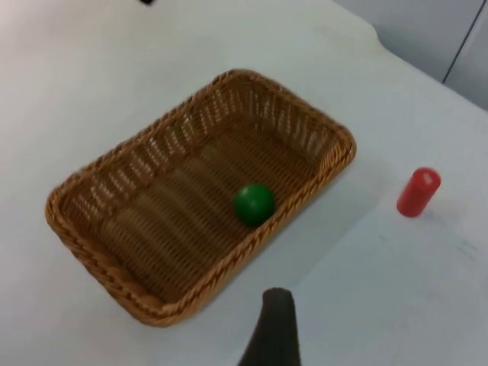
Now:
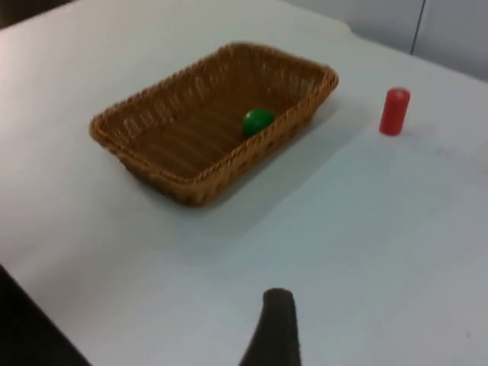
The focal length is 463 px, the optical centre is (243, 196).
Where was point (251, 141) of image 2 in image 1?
[242, 249]
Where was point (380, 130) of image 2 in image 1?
[398, 209]
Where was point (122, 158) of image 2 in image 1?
[85, 265]
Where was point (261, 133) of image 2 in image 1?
[256, 234]
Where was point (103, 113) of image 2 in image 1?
[65, 184]
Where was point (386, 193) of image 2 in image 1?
[398, 307]
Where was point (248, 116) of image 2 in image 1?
[243, 192]
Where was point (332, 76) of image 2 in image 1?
[349, 145]
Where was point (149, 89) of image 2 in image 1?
[125, 145]
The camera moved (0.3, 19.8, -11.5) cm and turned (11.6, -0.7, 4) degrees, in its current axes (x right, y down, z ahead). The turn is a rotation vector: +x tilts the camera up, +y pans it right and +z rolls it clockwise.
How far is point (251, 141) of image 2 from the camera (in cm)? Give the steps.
Same point in image 1: (242, 249)
Lens distortion: small
Without the rotation = (242, 249) rotated by (-11.6, 0.7, -4) degrees = (255, 347)
Parallax in y = 347 - 141 = 206 px
Pixels from centre = 347 - 196 = 151 px
Depth = (focal length * move down - pixels from centre * move ahead) / parallax = (463 * 19.8 - 151 * (-11.5)) / 206 = (9167.4 - (-1736.5)) / 206 = 10903.9 / 206 = 52.9 cm
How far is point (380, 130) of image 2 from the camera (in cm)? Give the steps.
Same point in image 1: (398, 209)
Lens distortion: small
Without the rotation = (398, 209) rotated by (-11.6, 0.7, -4) degrees = (412, 293)
Parallax in y = 293 - 130 = 163 px
Pixels from centre = 293 - 196 = 97 px
Depth = (focal length * move down - pixels from centre * move ahead) / parallax = (463 * 19.8 - 97 * (-11.5)) / 163 = (9167.4 - (-1115.5)) / 163 = 10282.9 / 163 = 63.1 cm
